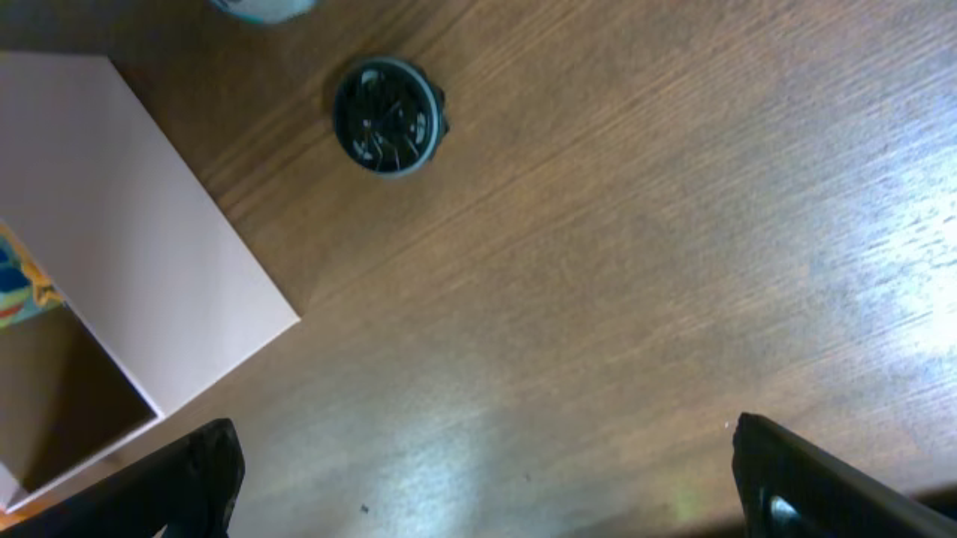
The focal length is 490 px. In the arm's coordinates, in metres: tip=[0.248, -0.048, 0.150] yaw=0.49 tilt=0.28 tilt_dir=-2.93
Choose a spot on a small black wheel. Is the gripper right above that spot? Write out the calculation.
Small black wheel: pixel (391, 103)
Where the gripper would land: (563, 229)
Gap right in the image ≈ -0.079 m
Gap up in the image ≈ 0.059 m
Image right, in the arm's axes = (cos(yaw), sin(yaw)) = (cos(0.49), sin(0.49)) = (0.882, 0.471)
Image up, in the arm's axes = (-sin(yaw), cos(yaw)) = (-0.471, 0.882)
Move = gap right · image right + gap up · image up = -0.079 · (0.882, 0.471) + 0.059 · (-0.471, 0.882) = (-0.097, 0.015) m
New position = tip + move = (0.248, -0.048) + (-0.097, 0.015) = (0.151, -0.033) m
Distance to move = √((-0.097)² + 0.015²) = 0.098 m
Lined up (within 0.02 m)? 0.098 ≥ 0.02, so no
